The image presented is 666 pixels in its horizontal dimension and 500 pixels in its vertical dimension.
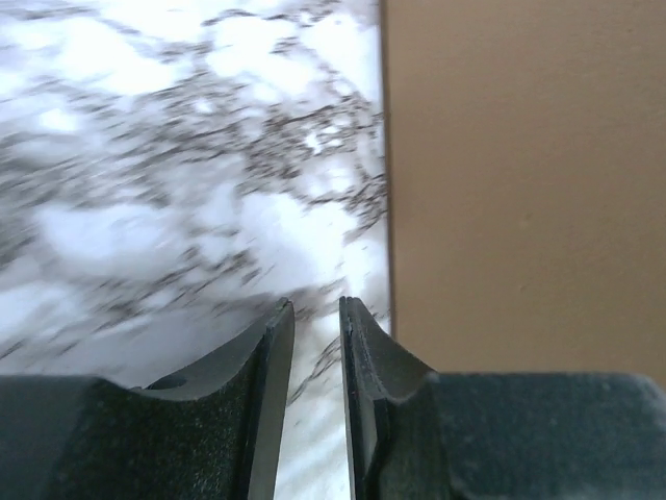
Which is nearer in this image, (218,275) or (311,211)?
(218,275)

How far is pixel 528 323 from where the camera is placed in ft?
0.475

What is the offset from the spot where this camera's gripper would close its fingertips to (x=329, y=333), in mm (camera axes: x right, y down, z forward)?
(4, 16, 33)

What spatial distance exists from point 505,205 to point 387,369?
95 mm

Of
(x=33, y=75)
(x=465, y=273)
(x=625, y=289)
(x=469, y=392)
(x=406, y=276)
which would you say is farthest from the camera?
(x=406, y=276)

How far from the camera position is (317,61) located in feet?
0.538

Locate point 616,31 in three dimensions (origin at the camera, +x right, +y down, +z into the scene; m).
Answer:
(0.077, -0.062, 0.111)

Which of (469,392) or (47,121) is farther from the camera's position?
(47,121)

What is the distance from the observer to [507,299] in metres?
0.151

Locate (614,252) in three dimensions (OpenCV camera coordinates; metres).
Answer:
(0.083, -0.001, 0.120)

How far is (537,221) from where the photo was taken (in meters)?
0.139

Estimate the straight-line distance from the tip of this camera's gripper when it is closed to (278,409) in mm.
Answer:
45

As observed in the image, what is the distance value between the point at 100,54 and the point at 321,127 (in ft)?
0.272

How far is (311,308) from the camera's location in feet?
0.566

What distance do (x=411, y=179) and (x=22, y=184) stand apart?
0.141m

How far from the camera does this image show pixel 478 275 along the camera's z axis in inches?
6.33

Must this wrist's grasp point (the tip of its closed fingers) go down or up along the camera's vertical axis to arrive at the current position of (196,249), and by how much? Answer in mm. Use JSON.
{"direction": "up", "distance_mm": 20}

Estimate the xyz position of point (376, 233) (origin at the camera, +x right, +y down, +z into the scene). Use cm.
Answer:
(1.9, -1.1, 20.2)

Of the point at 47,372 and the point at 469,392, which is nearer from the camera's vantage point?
the point at 469,392

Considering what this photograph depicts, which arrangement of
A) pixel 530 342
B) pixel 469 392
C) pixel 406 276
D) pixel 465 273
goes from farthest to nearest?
pixel 406 276 > pixel 465 273 > pixel 530 342 > pixel 469 392

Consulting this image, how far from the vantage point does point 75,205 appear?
0.105m

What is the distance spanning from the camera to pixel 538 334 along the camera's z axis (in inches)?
5.60

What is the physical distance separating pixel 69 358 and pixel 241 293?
0.055 metres

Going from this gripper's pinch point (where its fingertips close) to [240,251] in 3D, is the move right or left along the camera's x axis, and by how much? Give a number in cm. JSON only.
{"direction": "left", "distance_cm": 2.7}

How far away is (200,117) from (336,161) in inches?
2.53

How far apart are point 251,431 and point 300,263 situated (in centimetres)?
9.2

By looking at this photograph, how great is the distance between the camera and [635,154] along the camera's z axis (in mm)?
113
